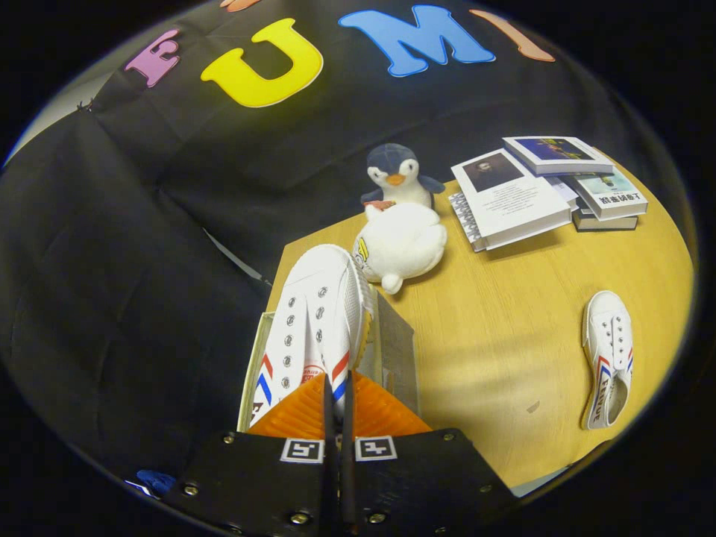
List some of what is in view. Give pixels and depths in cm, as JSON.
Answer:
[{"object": "open storage box", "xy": [391, 351], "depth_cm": 25.5}, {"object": "white plush", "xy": [402, 242], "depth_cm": 40.6}]

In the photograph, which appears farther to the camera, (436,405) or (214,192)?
(214,192)

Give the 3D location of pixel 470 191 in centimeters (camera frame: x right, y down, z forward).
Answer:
(22.8, -17.9, 43.6)

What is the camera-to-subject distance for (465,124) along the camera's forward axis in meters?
0.515

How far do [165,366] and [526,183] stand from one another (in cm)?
110.0

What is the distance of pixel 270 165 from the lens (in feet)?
2.127

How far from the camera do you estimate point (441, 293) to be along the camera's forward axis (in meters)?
0.417

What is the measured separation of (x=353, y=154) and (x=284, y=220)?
359mm

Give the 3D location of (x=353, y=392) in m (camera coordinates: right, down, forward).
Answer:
(-0.001, 0.070, 0.106)

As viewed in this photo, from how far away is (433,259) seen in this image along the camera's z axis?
1.345 feet

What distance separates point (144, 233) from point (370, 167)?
766 millimetres

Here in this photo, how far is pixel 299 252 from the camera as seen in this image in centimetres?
73.7

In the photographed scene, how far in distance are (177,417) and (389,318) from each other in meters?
0.814

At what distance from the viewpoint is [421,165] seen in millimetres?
644

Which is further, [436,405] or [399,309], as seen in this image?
[399,309]

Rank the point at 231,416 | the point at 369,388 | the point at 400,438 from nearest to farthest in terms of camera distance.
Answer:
1. the point at 400,438
2. the point at 369,388
3. the point at 231,416

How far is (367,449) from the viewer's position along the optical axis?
0.060 meters

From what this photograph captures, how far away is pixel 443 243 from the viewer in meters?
0.405
